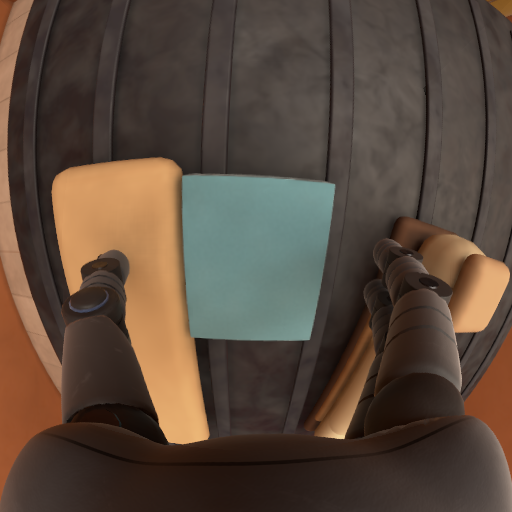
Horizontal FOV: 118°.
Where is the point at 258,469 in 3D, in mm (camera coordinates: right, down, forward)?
(0, 27, 23)

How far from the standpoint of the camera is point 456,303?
139 millimetres

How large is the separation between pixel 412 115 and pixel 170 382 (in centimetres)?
36.1

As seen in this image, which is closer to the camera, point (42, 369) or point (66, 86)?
point (66, 86)

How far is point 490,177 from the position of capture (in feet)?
0.63

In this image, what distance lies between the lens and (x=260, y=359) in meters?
0.27

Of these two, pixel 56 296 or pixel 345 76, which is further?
pixel 56 296

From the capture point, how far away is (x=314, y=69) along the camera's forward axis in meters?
0.16

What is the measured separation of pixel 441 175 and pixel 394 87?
0.335 feet

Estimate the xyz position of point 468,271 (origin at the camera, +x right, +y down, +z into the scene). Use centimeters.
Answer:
(15.2, 1.1, 13.2)

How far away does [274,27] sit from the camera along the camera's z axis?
148mm

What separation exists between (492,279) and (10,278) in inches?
77.54

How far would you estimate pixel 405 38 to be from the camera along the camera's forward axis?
0.15 metres

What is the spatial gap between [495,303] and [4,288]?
6.648 feet

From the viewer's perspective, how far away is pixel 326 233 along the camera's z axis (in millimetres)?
181

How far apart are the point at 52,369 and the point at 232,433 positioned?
6.211 ft

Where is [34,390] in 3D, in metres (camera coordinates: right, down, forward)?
(-1.655, 1.005, 1.121)

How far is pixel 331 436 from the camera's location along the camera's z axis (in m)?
0.26

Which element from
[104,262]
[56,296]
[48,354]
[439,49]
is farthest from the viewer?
[48,354]

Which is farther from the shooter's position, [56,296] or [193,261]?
[56,296]

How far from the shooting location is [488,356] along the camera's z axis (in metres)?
0.31

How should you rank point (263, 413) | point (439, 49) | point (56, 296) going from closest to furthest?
point (439, 49) < point (56, 296) < point (263, 413)

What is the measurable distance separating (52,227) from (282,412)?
1.257ft
